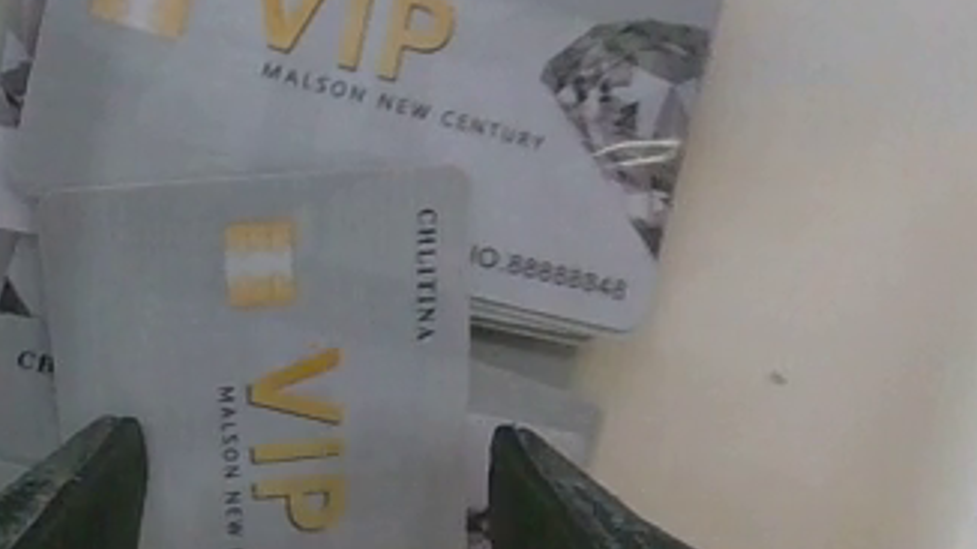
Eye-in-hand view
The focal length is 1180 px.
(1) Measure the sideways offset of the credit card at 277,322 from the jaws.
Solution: Left by 0.8 centimetres
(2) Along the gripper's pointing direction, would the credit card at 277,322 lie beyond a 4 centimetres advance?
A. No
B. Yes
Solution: A. No
